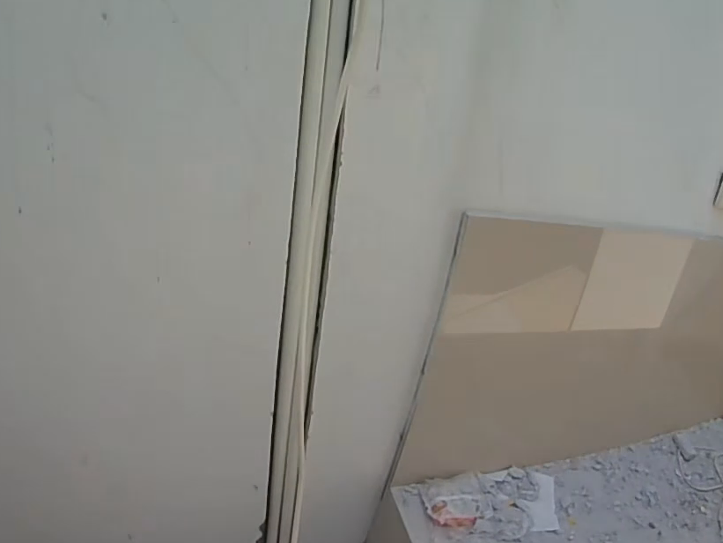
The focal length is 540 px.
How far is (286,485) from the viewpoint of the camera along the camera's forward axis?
101.6cm

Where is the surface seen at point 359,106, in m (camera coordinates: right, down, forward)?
(0.001, -0.224, 0.717)

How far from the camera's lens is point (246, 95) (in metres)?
0.671

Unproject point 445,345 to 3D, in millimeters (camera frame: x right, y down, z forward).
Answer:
(238, 206, 1508)

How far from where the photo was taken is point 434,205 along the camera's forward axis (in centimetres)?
80.2

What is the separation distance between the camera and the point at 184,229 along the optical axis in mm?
727

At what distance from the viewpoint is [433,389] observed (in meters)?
1.451

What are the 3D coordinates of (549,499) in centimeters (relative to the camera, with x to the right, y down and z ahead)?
(42.7, 48.9, 106.5)

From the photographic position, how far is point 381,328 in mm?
882

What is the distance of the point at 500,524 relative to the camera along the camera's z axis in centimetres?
98.9

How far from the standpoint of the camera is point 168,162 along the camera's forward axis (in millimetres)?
681

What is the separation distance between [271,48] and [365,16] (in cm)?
13.3

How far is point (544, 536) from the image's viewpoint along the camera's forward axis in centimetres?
97.0
